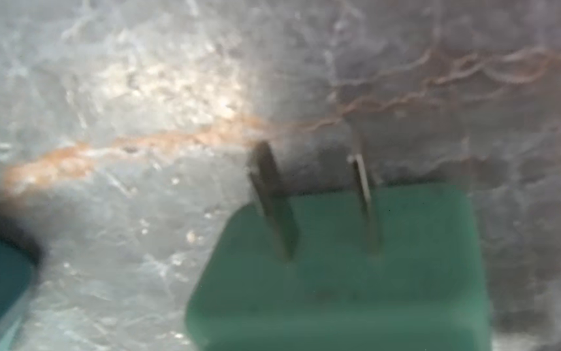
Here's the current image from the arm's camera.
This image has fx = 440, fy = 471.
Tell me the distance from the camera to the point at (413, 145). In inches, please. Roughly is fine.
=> Approx. 3 inches.
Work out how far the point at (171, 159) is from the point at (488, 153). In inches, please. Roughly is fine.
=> Approx. 2 inches.
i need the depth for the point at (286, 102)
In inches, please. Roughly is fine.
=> Approx. 3 inches.
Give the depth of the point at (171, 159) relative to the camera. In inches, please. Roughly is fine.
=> Approx. 3 inches.
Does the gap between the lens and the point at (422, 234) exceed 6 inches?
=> No.
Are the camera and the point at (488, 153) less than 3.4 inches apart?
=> Yes.
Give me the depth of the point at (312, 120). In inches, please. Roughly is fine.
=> Approx. 3 inches.
